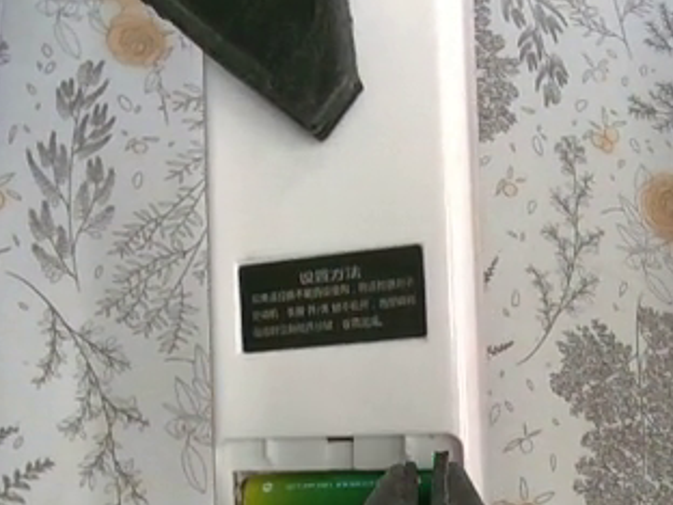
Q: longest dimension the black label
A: 0.036 meters
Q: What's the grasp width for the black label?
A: 0.016 meters
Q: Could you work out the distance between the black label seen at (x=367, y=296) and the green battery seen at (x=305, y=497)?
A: 0.039 meters
